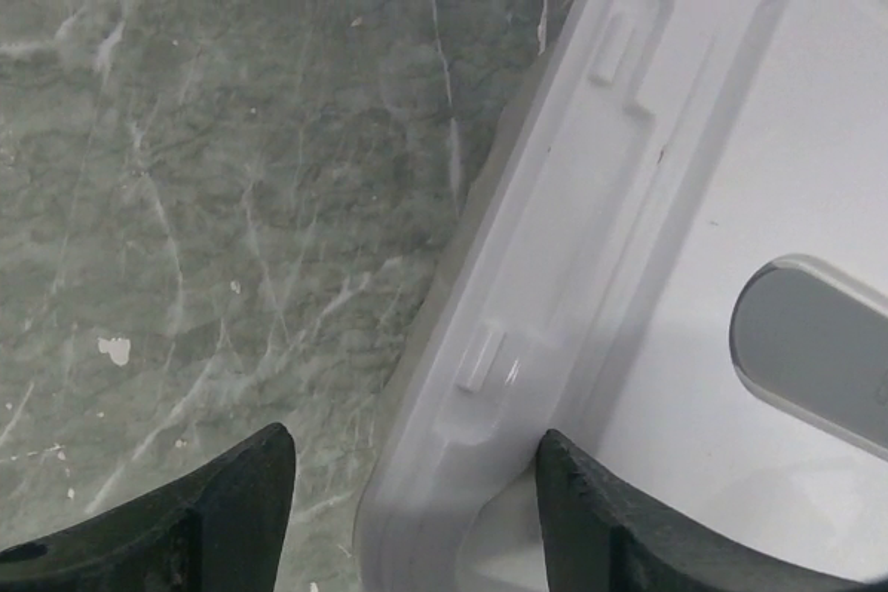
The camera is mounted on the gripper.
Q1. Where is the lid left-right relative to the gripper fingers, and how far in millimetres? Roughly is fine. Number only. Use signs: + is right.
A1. +100

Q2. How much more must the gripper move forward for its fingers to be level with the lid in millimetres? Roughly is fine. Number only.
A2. 61

